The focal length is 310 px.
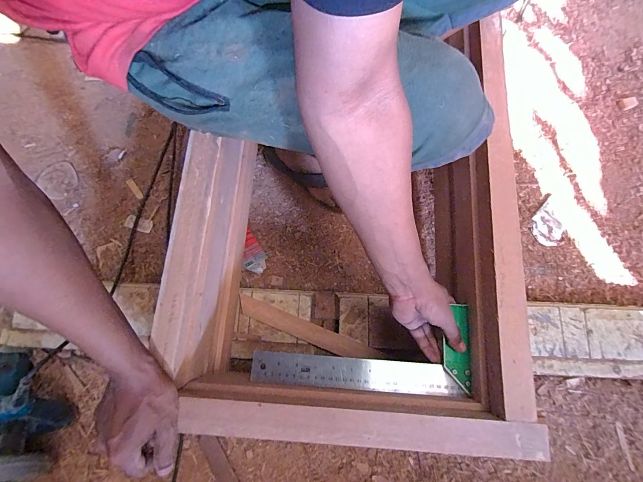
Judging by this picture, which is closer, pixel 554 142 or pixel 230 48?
pixel 230 48

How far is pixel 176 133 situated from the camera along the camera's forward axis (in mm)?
779

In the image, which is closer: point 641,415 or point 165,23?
point 165,23

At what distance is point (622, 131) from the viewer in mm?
816

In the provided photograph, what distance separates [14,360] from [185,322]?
0.459m

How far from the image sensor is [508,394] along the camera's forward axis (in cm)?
37.6

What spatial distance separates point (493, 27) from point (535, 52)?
525 millimetres

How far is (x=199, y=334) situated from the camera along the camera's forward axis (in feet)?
1.443

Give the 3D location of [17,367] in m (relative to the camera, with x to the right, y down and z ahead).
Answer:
(-0.573, 0.239, 0.593)

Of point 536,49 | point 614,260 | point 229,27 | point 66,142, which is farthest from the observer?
point 536,49

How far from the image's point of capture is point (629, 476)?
59.7 cm

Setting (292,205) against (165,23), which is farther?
(292,205)

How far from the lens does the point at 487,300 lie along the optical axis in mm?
418

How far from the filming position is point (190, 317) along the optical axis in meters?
0.423

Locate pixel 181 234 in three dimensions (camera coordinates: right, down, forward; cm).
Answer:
(-18.8, -0.9, 42.3)

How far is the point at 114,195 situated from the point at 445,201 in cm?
74.1

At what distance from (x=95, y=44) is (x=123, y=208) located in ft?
1.480

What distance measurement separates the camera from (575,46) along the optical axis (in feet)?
2.905

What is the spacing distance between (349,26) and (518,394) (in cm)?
42.6

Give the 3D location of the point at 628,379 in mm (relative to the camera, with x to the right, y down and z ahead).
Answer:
(603, 273, 619)

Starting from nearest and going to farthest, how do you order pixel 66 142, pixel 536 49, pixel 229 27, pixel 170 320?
pixel 229 27 → pixel 170 320 → pixel 66 142 → pixel 536 49

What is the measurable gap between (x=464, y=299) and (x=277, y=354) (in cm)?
28.8

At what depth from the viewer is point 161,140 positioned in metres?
0.781
